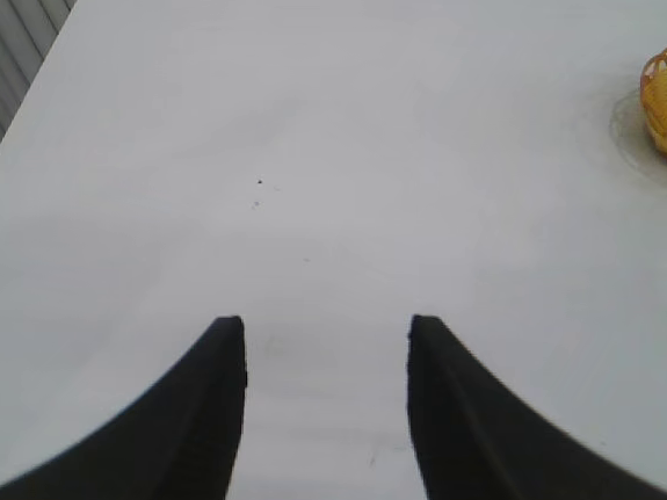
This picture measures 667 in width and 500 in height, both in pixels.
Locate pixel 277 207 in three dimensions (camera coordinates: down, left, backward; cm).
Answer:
(-3.1, 4.0, -42.8)

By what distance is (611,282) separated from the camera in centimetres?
39.7

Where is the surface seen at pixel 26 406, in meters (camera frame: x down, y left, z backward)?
(0.090, 0.176, -0.349)

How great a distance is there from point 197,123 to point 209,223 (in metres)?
0.099

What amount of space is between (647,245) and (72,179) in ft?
1.344

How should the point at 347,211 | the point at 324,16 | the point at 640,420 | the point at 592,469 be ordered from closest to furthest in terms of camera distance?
the point at 592,469
the point at 640,420
the point at 347,211
the point at 324,16

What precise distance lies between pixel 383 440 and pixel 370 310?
80mm

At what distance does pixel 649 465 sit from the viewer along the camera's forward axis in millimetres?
335

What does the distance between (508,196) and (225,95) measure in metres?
0.239

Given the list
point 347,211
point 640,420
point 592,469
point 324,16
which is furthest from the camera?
point 324,16

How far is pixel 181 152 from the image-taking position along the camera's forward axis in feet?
1.490

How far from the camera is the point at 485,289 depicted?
0.393 m

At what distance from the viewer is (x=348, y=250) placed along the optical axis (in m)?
0.409

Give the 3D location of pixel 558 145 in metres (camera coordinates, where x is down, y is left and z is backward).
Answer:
(-0.081, -0.173, -0.462)

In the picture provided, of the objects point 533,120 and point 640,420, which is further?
point 533,120

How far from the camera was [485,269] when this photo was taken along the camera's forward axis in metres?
0.401

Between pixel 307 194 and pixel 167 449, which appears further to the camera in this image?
pixel 307 194

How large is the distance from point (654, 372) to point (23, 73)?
749 mm

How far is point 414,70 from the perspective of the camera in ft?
1.667

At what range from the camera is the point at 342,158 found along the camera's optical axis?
0.453 meters

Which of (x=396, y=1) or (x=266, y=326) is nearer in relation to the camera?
(x=266, y=326)

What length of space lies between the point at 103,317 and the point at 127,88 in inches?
8.30

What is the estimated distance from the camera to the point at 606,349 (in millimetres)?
371
